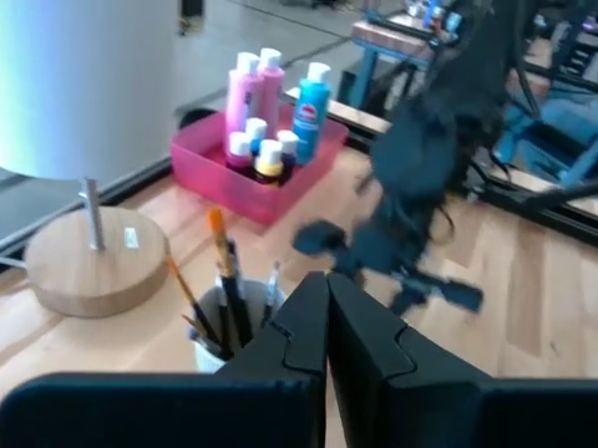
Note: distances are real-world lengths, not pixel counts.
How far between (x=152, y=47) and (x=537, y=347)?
50.7 cm

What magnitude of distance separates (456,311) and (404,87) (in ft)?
7.906

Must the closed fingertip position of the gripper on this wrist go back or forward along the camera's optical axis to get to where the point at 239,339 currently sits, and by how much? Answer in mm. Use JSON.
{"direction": "forward", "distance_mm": 215}

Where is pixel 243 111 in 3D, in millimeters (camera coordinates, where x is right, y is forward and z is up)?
(-85, 612, 171)

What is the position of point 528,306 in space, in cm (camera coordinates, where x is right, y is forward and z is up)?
(29.9, 53.0, -10.8)

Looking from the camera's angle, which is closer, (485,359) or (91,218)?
(91,218)

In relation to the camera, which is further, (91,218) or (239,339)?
(91,218)

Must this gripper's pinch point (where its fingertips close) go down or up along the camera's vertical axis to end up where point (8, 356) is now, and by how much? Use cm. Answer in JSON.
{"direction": "down", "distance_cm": 9.9}

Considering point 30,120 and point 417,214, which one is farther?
point 417,214

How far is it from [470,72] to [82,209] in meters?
0.459

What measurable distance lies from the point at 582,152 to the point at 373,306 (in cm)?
223.5

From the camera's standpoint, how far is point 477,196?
0.712 m

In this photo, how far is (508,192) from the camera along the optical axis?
0.716 meters

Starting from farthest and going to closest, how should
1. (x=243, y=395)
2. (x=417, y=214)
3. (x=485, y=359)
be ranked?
(x=485, y=359) > (x=417, y=214) > (x=243, y=395)

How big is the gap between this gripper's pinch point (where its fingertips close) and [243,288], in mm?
221

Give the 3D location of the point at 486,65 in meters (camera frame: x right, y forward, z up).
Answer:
(0.168, 0.366, 0.142)

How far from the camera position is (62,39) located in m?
0.234

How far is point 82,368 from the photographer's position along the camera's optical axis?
35.3 centimetres

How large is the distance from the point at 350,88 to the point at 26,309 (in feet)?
6.615

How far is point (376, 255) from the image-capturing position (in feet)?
1.144

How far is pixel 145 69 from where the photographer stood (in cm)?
27.6

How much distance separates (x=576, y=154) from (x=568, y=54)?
18.90 inches

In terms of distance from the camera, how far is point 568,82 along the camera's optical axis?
157.0 centimetres

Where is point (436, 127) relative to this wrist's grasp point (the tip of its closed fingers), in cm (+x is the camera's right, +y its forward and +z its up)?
(10.0, 20.7, 9.5)

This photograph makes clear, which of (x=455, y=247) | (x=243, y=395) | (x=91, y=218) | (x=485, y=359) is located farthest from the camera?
(x=455, y=247)

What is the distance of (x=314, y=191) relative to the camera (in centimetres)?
64.5

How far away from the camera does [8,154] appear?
10.65 inches
